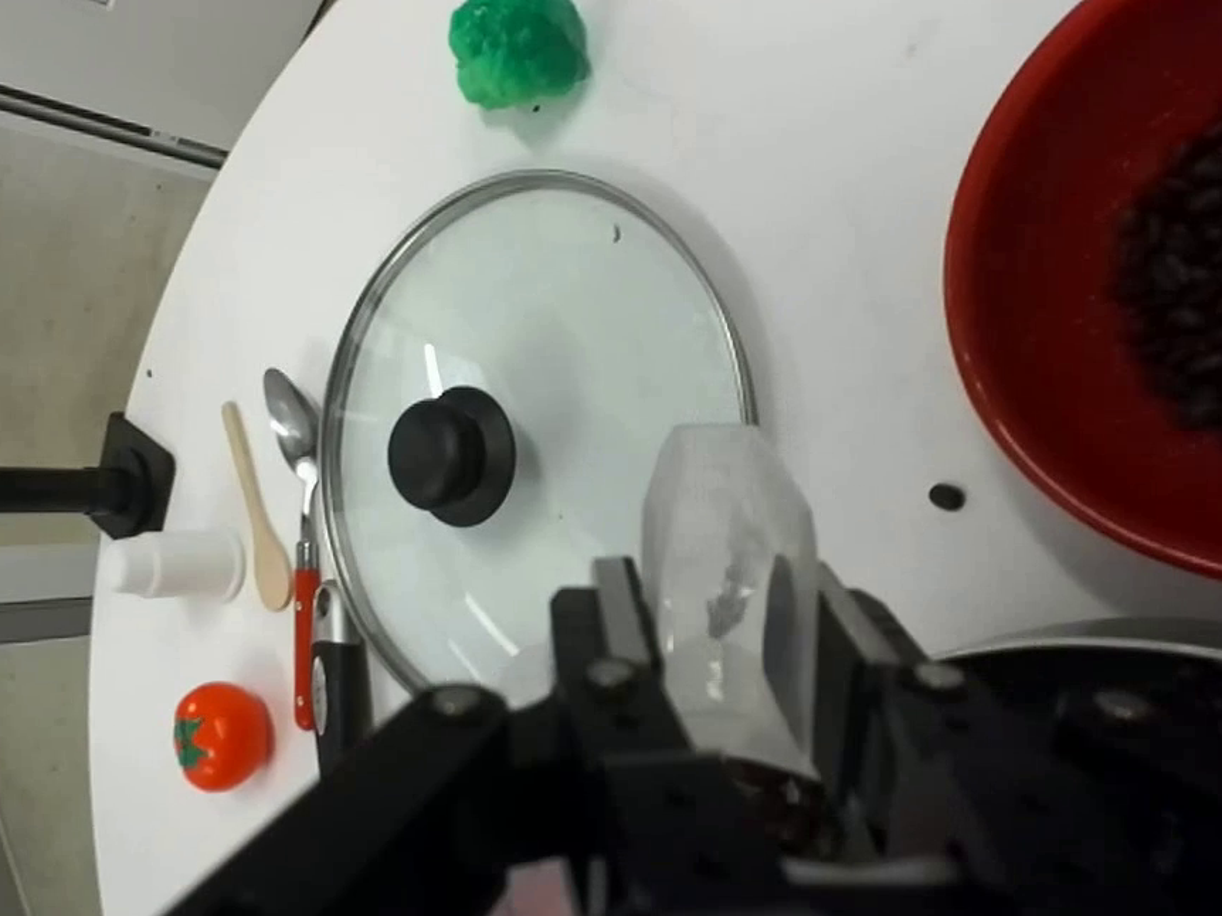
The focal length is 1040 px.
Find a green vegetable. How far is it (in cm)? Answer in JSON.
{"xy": [498, 80], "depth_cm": 43.9}
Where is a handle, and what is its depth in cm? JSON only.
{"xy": [309, 572], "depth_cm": 57.3}
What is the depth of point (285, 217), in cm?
58.0
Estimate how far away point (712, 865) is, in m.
0.089
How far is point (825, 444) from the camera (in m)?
0.371
